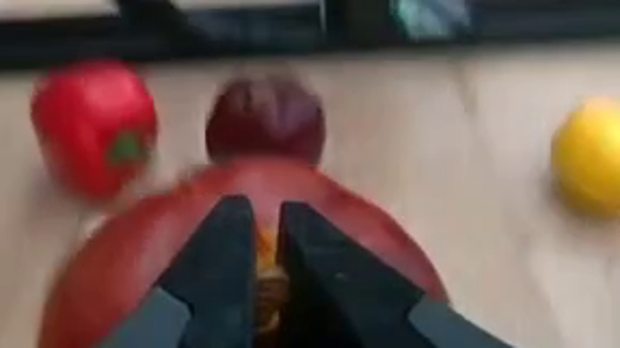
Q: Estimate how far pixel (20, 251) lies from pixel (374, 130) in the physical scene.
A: Roughly 0.246 meters.
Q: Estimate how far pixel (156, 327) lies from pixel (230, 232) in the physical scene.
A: Roughly 0.027 meters.
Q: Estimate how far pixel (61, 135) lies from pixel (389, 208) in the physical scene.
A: Roughly 0.203 meters.
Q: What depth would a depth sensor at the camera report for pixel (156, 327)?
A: Roughly 0.066 meters.
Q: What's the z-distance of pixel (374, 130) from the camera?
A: Roughly 0.493 meters.
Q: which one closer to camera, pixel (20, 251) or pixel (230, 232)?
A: Pixel (230, 232).
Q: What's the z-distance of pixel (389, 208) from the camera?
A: Roughly 0.435 meters.
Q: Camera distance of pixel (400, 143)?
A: Roughly 0.483 meters.
